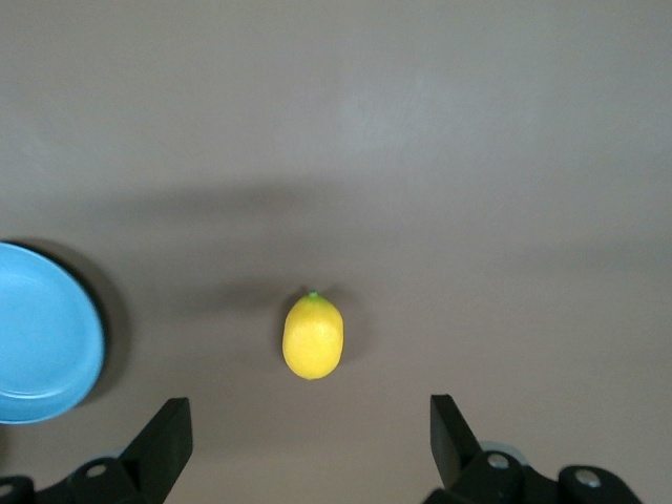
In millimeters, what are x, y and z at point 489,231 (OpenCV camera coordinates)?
(155, -23, 417)

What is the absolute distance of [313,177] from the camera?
1.323 ft

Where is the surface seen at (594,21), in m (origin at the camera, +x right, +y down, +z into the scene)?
(0.238, -0.216, 0.375)

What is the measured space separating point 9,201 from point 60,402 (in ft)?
0.709

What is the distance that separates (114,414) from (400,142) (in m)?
0.433

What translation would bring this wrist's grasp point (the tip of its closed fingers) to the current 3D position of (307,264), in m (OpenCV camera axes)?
(-0.022, -0.049, 0.259)

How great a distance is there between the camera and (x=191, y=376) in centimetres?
44.9

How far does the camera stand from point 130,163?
0.398m

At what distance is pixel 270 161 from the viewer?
1.311 ft

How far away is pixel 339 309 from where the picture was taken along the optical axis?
17.08 inches

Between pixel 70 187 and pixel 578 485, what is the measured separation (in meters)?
0.464

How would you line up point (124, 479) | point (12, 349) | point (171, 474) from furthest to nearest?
point (12, 349) → point (171, 474) → point (124, 479)

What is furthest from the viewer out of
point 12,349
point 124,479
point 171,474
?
point 12,349

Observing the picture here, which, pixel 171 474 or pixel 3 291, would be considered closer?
pixel 171 474

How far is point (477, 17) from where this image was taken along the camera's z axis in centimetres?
37.3

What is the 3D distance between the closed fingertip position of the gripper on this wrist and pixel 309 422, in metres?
0.328

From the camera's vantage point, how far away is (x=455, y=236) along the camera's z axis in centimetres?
41.8

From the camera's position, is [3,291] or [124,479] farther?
[3,291]

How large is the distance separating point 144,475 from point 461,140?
1.232 ft

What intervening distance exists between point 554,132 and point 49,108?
49.0cm

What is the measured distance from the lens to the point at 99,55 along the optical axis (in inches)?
14.83

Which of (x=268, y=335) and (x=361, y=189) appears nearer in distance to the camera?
(x=361, y=189)

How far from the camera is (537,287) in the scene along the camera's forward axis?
0.430 metres

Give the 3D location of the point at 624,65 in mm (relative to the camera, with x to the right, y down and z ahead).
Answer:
(272, -179, 383)

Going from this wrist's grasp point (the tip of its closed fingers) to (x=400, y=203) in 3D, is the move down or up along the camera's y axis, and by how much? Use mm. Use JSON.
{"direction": "up", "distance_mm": 111}

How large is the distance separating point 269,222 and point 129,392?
0.252 meters

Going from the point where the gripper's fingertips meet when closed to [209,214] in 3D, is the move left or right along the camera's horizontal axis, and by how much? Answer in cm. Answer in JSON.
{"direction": "left", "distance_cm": 12.0}
